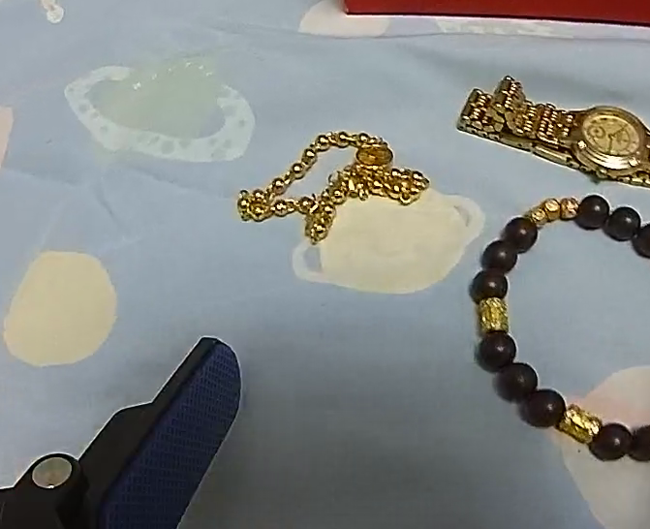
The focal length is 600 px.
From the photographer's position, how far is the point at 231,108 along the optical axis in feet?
0.560

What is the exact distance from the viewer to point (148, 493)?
0.087 meters

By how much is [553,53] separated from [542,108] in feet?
0.079

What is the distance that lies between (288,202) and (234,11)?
0.085 metres

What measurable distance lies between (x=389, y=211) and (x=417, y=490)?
67 millimetres

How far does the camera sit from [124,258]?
0.152 meters

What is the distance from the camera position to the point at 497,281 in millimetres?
127

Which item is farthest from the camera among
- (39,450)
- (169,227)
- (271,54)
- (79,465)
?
(271,54)

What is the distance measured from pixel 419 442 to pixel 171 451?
0.050 metres

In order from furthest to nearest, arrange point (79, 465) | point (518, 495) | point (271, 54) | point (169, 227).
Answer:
point (271, 54) → point (169, 227) → point (518, 495) → point (79, 465)

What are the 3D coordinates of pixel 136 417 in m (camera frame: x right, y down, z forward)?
(-0.032, 0.025, 0.095)

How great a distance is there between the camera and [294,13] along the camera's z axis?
18.9 centimetres

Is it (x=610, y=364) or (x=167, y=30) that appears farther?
(x=167, y=30)

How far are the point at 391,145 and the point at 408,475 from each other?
84 millimetres

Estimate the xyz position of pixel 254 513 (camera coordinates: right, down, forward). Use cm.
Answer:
(-1.7, 5.1, 11.8)

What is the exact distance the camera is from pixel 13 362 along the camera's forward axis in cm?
14.3

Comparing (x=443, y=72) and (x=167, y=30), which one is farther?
(x=167, y=30)

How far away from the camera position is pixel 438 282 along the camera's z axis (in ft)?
0.443

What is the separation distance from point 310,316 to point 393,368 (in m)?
0.023

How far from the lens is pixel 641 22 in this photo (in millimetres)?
161

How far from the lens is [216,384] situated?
0.380ft

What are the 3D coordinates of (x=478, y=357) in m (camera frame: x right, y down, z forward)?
(0.032, 0.020, 0.125)
